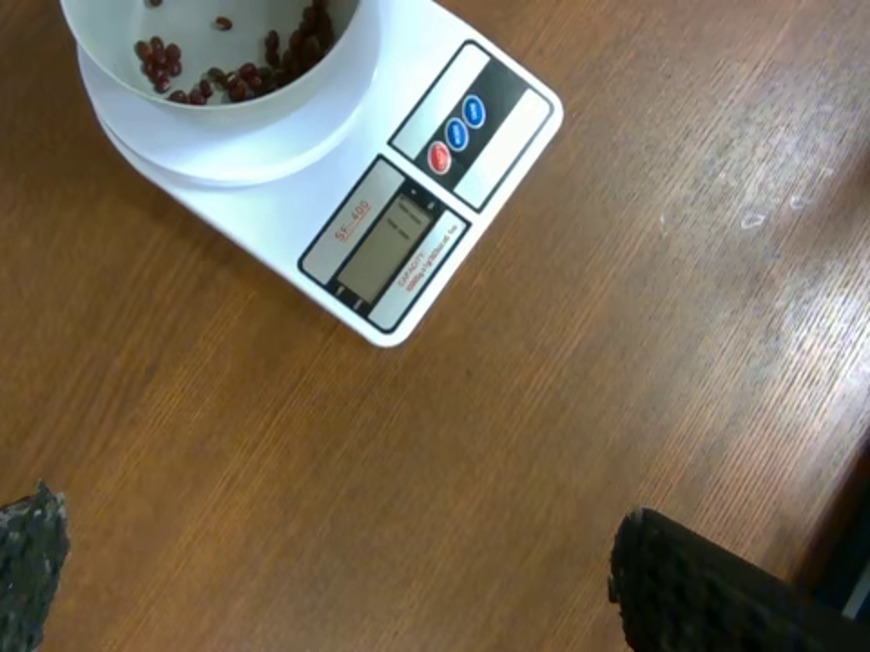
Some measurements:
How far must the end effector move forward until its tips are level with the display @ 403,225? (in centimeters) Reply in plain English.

In the gripper's forward direction, the gap from the tips to the display @ 403,225 measures 20.2 centimeters.

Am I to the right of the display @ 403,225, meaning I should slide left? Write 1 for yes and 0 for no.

0

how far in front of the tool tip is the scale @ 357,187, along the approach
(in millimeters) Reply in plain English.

Along where the gripper points, the separation between its tips and the scale @ 357,187 is 208 millimeters.

